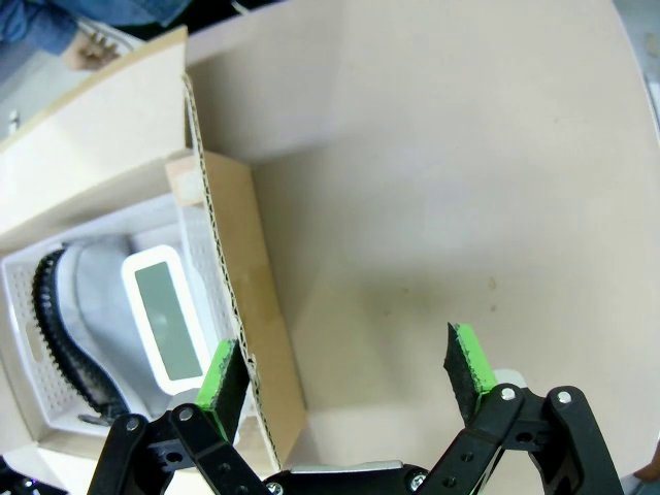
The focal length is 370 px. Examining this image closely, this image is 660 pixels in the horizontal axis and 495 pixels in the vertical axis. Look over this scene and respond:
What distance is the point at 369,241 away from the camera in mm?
330

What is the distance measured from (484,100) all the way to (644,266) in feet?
0.758

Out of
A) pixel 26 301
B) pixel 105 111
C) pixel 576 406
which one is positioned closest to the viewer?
pixel 576 406

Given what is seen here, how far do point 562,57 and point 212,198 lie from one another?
1.126ft

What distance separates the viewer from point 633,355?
29.1 cm

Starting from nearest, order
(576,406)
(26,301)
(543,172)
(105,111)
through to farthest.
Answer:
(576,406) < (105,111) < (543,172) < (26,301)

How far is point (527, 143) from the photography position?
29.5 cm

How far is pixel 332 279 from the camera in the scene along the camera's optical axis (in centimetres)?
34.0

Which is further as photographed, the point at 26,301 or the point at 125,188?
the point at 26,301

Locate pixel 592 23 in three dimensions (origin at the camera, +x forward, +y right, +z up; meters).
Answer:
(0.262, 0.270, 0.243)

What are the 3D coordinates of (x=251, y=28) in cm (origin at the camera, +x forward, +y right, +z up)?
(32.9, -8.1, 23.5)

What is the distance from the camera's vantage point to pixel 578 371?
0.305 m

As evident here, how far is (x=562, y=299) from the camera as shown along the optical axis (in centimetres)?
30.3

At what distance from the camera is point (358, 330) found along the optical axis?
341 mm

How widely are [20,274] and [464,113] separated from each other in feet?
1.736

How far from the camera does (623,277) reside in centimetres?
28.8

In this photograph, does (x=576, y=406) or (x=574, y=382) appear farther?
(x=574, y=382)

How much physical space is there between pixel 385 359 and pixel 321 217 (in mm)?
144

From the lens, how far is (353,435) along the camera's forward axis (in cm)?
35.3

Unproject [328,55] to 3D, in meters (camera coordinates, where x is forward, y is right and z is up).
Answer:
(0.319, -0.002, 0.191)

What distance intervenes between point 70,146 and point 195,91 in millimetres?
142

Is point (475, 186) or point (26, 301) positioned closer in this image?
point (475, 186)

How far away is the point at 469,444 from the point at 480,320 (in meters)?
0.264
